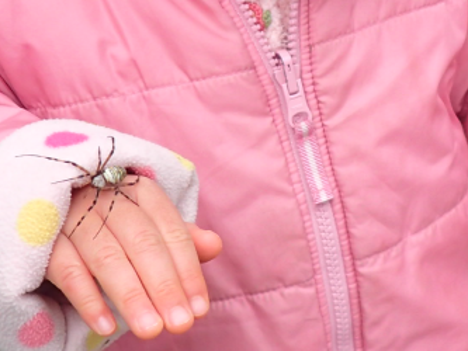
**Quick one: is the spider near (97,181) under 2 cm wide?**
Nope.

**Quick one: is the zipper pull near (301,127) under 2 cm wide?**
Yep.

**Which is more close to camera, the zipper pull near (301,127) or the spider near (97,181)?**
The spider.

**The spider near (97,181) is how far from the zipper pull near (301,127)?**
126 mm.

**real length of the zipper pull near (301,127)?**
71 mm.

